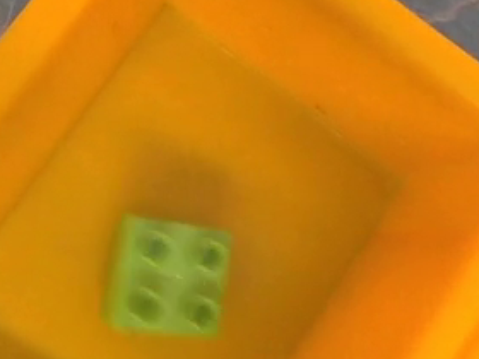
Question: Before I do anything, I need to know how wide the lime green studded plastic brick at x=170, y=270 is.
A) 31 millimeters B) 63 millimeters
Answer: A

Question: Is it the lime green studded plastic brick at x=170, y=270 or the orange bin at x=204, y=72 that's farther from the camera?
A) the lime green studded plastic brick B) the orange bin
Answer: B

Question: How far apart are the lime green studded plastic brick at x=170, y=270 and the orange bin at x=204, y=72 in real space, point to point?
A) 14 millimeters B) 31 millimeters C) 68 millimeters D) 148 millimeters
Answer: C

